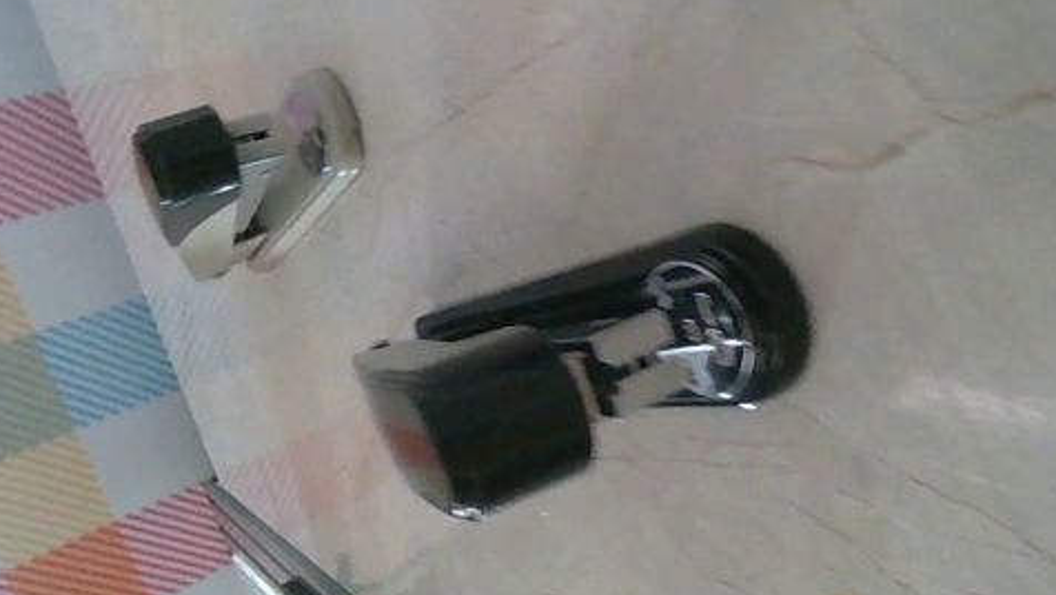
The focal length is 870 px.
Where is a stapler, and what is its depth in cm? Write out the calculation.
Position in the image: (236, 187)
Edge pixels: (156, 212), (363, 146)
Apparent span = sqrt((363 - 156)^2 + (212 - 146)^2) = 217 px
Actual span: about 6.5 cm
Depth = focal length * actual span / apparent span = 870 * 6.5 / 217 = 26.1 cm
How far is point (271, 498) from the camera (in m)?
0.580
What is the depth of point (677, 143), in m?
0.171
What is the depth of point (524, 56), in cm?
19.8
